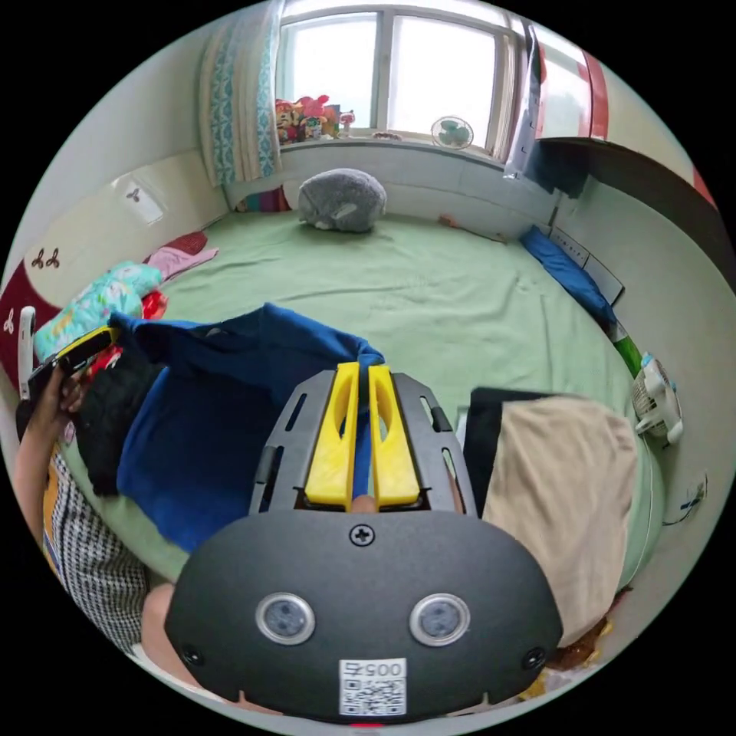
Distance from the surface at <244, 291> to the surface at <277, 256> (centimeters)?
Around 23.8 cm, point to point.
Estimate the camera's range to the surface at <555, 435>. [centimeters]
I'd estimate 15.9 cm.
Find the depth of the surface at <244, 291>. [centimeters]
52.6 cm.
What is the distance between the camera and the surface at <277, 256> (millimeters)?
Roughly 669 mm from the viewpoint.
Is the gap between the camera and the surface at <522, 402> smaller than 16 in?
yes
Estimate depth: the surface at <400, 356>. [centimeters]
39.6 cm, roughly.
